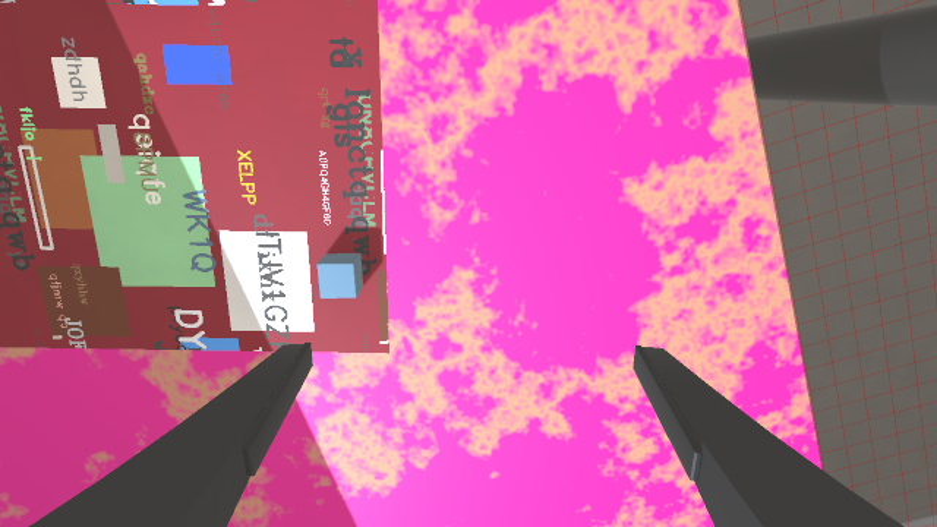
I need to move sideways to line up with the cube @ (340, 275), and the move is 8 centimetres left.
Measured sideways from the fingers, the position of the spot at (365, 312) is 7 centimetres left.
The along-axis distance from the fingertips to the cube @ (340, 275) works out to 21 centimetres.
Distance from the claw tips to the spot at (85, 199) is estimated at 34 centimetres.
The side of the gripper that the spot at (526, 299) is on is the right.
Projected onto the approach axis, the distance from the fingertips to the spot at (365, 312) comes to 23 centimetres.
